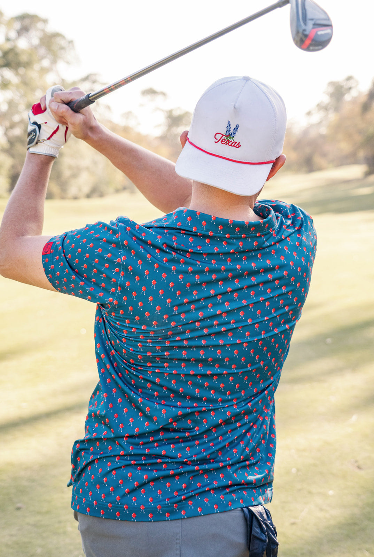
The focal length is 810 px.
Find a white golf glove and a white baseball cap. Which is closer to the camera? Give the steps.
White golf glove: at (46, 128), depth ≈ 199.8 cm
White baseball cap: at (234, 136), depth ≈ 164.2 cm
Depths: 164.2 < 199.8
Closer: white baseball cap
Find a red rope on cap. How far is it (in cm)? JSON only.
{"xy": [226, 157], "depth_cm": 165.1}
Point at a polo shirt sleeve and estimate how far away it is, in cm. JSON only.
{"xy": [86, 262], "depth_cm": 160.2}
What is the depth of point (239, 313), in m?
1.647
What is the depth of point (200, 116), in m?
1.665
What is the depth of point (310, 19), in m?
1.997
